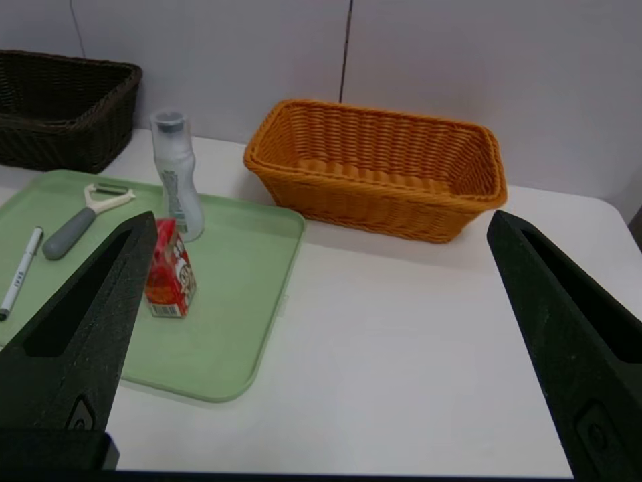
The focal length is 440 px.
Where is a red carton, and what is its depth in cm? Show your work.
Pixel: (171, 285)
Opposite edges: (170, 219), (170, 316)
Apparent size = 316 - 219 = 97 px
True size ≈ 9.6 cm
Depth = focal length · true size / apparent size = 440 · 9.6 / 97 = 43.5 cm
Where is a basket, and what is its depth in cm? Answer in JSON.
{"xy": [37, 102], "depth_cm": 71.8}
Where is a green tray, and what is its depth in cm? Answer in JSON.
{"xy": [195, 355], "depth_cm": 40.0}
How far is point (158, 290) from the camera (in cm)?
39.9
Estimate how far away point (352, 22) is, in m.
0.538
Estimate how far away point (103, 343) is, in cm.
8.4
